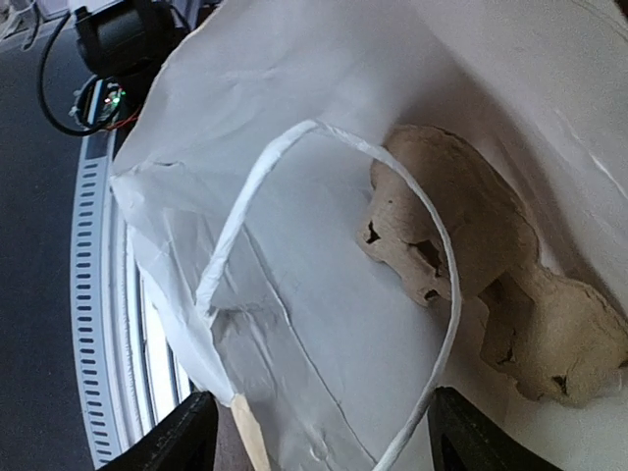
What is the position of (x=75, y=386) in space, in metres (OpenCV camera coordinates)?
(-0.252, 0.158, 0.255)

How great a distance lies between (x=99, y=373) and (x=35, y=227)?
0.589ft

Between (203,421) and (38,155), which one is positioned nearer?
(203,421)

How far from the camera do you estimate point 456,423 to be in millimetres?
74

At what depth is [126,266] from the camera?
292 mm

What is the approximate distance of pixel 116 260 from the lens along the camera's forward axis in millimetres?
290

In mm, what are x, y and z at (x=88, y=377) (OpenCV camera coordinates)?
(-233, 146, 260)

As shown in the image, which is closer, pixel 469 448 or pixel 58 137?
pixel 469 448

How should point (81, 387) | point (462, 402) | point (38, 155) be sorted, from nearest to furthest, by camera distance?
point (462, 402), point (81, 387), point (38, 155)

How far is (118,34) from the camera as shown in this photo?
8.06 inches

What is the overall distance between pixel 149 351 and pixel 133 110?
257 mm

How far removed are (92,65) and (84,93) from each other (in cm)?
15.5

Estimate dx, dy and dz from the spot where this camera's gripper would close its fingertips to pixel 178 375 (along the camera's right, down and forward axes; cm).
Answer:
(-13.5, 8.0, 18.5)

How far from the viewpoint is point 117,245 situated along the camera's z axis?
11.57 inches

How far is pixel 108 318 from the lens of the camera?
0.277m

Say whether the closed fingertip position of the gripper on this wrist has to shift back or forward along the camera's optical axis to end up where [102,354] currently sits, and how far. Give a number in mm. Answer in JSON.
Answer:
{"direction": "forward", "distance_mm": 176}

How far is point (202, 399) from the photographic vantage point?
0.088m

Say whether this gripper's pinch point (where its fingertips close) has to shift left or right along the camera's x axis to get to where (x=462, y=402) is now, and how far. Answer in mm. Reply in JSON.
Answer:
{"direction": "right", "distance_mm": 38}

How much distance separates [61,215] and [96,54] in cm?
18.3

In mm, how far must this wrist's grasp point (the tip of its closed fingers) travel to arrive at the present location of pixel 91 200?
334

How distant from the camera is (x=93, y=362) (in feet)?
0.867

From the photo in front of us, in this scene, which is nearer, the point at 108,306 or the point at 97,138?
the point at 108,306

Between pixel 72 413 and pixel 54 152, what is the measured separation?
0.297 meters

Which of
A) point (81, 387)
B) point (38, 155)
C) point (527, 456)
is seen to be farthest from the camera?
point (38, 155)

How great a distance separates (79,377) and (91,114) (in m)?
0.301

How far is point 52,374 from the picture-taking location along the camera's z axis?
9.92 inches

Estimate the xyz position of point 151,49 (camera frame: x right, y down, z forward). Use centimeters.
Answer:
(-14.7, -16.2, 23.7)
